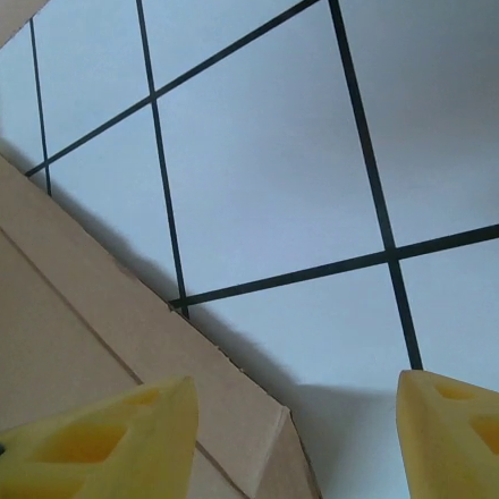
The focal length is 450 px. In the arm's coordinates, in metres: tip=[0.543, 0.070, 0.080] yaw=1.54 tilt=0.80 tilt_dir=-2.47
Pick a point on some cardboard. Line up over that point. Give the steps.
Cardboard: pixel (60, 329)
Spot straight below the gripper: (402, 353)
Gap right in the image ≈ -0.199 m
Gap up in the image ≈ 0.000 m
Image right, in the arm's axes = (cos(yaw), sin(yaw)) = (cos(1.54), sin(1.54)) = (0.031, 1.000)
Image up, in the arm's axes = (-sin(yaw), cos(yaw)) = (-1.000, 0.031)
Move = gap right × image right + gap up × image up = -0.199 × (0.031, 1.000) + 0.000 × (-1.000, 0.031) = (-0.006, -0.199) m
Target = tip + move = (0.543, 0.070) + (-0.006, -0.199) = (0.537, -0.129) m
Distance to move = √((-0.006)² + (-0.199)²) = 0.199 m
Lined up to begin with (within 0.02 m)? 0.199 ≥ 0.02, so no
